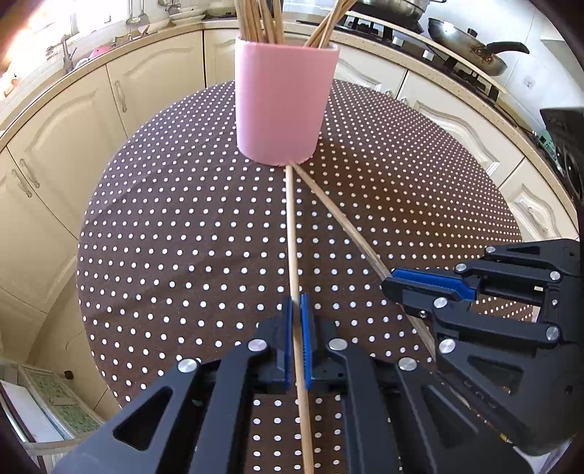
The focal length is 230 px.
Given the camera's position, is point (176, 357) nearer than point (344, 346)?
No

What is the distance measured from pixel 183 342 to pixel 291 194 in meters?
0.127

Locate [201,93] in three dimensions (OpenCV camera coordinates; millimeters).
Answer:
(-137, -225, 258)

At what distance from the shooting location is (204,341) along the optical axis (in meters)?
0.114

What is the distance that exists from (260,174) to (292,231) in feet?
0.218

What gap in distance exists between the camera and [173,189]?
165 mm

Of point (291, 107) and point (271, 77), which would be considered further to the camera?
point (291, 107)

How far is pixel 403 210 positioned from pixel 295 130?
0.116 m

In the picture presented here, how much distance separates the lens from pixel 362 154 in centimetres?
21.6

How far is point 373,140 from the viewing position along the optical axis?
0.234 m

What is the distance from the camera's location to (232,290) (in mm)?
132

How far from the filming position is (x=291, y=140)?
167 millimetres

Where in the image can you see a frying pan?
(471, 44)

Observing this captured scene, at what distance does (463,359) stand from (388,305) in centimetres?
8.4

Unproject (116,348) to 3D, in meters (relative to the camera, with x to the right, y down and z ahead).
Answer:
(-0.114, 0.068, 0.099)

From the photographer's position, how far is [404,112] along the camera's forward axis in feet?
1.013

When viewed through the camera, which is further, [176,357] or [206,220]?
[206,220]

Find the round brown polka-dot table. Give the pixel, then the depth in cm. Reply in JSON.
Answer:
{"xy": [164, 237], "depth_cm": 14.3}

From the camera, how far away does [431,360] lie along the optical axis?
0.391 feet

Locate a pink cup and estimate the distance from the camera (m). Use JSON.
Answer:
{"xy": [285, 106], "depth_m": 0.138}
